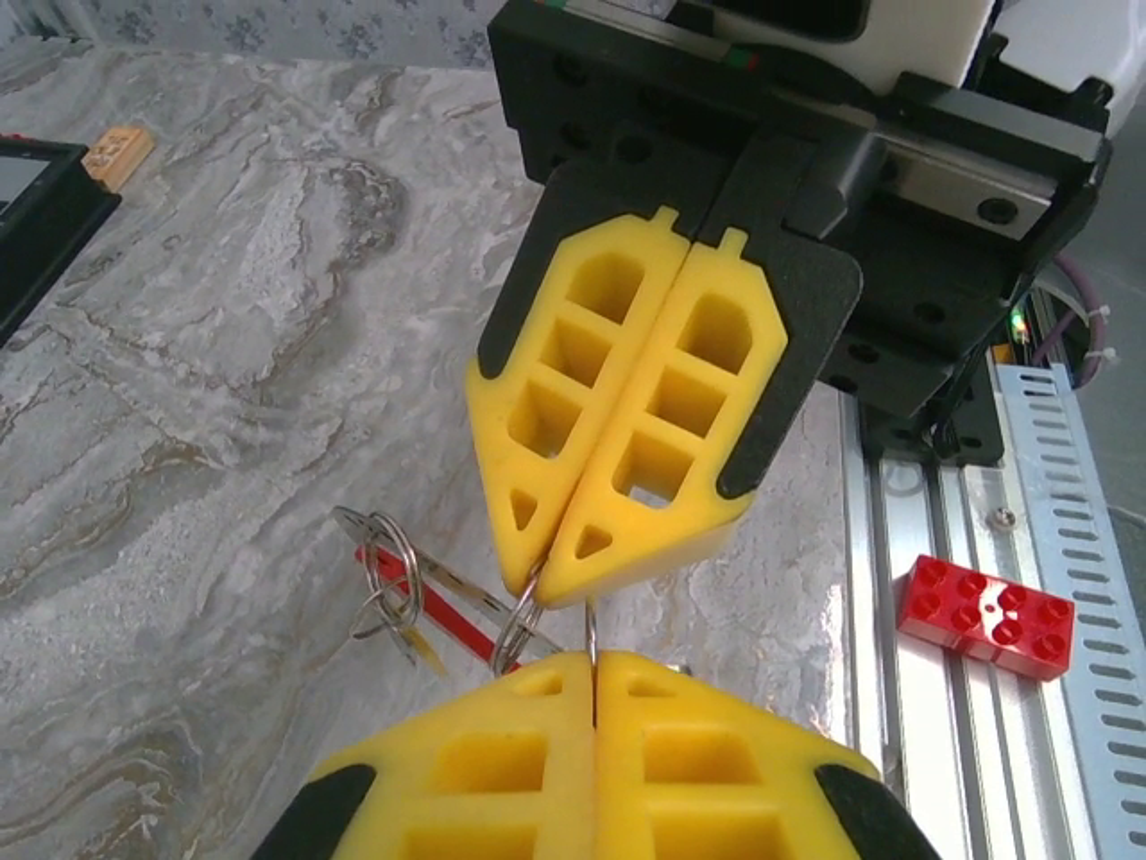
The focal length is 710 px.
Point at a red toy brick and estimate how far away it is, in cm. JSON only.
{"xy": [1000, 622], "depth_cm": 29.4}
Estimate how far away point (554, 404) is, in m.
0.115
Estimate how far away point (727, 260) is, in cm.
10.7
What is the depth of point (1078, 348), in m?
0.407
